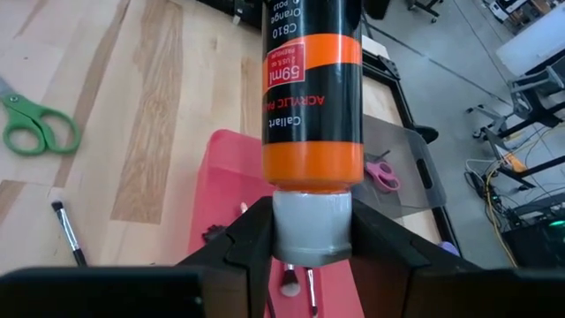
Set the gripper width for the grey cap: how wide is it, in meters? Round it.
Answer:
That'd be about 0.02 metres.
